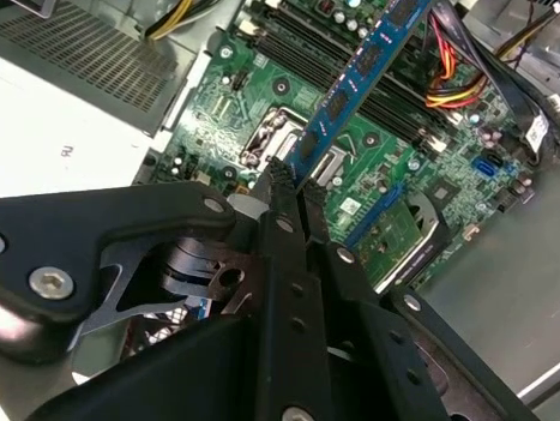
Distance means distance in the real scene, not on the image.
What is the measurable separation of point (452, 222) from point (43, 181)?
0.970ft

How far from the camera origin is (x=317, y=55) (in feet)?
1.01

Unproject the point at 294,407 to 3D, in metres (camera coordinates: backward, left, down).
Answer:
(-0.065, -0.002, 0.027)

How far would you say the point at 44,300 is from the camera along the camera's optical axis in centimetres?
6.7

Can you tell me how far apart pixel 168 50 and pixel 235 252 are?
0.23 meters

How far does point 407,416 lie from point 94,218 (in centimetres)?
6.5

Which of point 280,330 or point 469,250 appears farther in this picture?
point 469,250

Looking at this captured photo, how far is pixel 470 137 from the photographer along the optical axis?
0.34 metres

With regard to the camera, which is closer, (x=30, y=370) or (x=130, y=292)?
(x=30, y=370)

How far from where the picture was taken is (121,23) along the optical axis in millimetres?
297

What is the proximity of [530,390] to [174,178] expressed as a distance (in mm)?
262

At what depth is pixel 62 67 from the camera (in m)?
0.20

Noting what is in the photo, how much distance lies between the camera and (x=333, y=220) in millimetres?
375

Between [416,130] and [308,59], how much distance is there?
8.9cm

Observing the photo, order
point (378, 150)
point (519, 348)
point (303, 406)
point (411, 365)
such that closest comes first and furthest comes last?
point (303, 406), point (411, 365), point (519, 348), point (378, 150)

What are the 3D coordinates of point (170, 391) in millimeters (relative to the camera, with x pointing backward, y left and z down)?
(-65, 15, 26)

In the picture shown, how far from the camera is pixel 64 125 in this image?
18.6 centimetres

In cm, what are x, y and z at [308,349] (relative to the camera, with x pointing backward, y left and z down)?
(-7.9, -0.5, 2.3)

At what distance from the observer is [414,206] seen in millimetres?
331

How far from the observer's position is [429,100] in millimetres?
275

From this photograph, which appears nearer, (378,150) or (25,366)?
(25,366)

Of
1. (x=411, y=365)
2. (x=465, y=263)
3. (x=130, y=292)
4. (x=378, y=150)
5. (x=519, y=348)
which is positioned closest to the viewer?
(x=411, y=365)

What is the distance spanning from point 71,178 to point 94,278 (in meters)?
0.14
